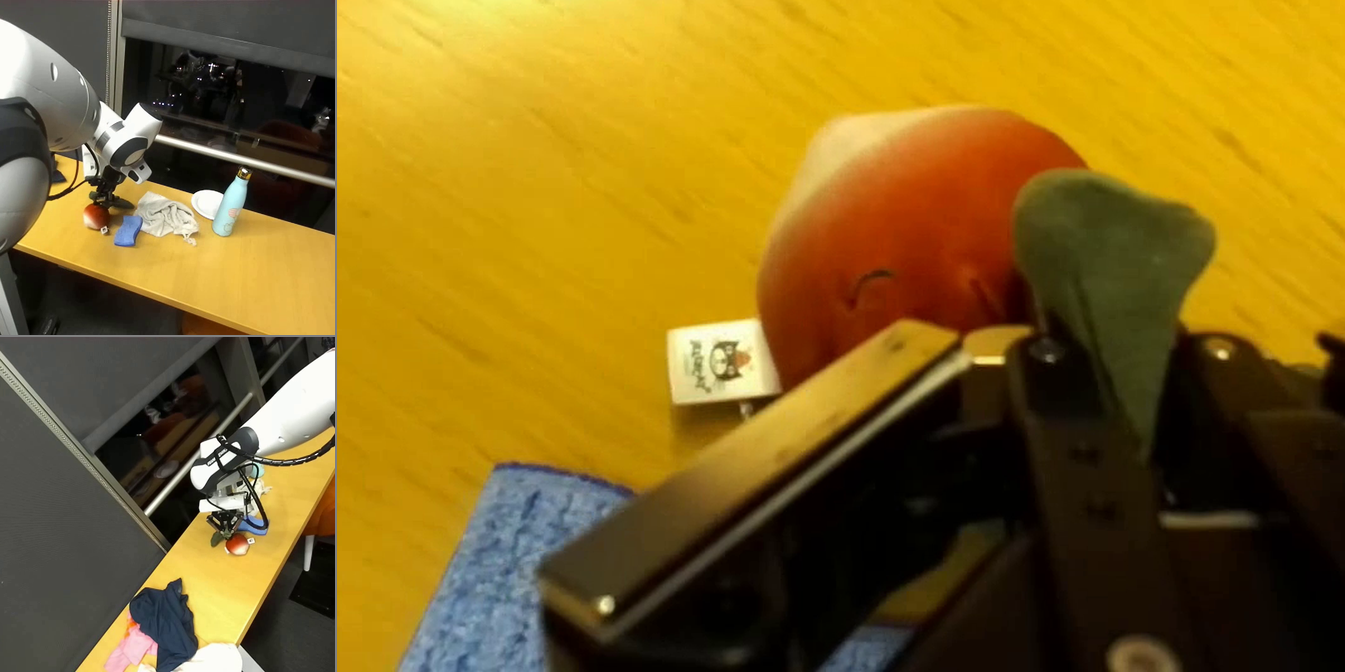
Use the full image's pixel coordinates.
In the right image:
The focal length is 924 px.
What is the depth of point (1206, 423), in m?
0.121
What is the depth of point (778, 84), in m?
0.235
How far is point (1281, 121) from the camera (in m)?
0.263
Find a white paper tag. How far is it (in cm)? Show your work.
Position in the image: (725, 363)
Edge pixels: (716, 323), (727, 402)
Apparent size = √((727 − 716)² + (402 − 323)²) = 80 px
Physical size ≈ 2.0 cm
Depth = focal length × physical size ÷ apparent size = 924 × 2.0 ÷ 80 = 23.1 cm
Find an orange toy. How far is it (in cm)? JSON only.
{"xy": [928, 231], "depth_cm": 16.0}
